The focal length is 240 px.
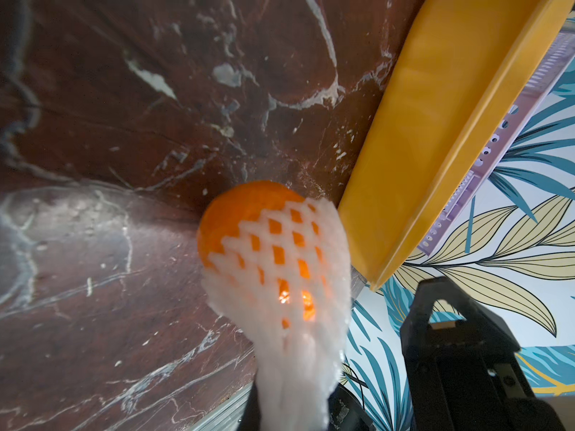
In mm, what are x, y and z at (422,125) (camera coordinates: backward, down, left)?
(-163, -56, -89)

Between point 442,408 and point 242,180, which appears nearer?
point 242,180

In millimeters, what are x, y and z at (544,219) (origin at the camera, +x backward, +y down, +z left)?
(-522, 9, -538)

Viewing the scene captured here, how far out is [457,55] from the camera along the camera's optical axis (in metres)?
0.14

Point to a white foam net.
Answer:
[294, 299]

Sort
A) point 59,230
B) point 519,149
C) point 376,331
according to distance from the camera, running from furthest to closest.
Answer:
point 376,331 > point 519,149 > point 59,230

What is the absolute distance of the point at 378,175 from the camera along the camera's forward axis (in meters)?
0.19

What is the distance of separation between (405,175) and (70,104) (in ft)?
0.60

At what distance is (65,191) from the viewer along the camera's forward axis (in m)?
0.07

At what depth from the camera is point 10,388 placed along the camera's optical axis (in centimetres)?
9.3

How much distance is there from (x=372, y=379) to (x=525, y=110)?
70.0cm

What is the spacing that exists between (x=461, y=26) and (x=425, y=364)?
20.0 centimetres

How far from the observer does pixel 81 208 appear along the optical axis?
0.08 metres

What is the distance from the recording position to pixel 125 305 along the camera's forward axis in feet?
0.37

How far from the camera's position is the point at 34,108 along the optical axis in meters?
0.06

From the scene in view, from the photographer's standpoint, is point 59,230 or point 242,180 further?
point 242,180

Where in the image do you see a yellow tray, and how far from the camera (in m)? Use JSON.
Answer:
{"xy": [421, 130], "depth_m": 0.164}

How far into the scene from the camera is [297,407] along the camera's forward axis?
6.4 cm

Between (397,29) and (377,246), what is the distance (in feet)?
0.47
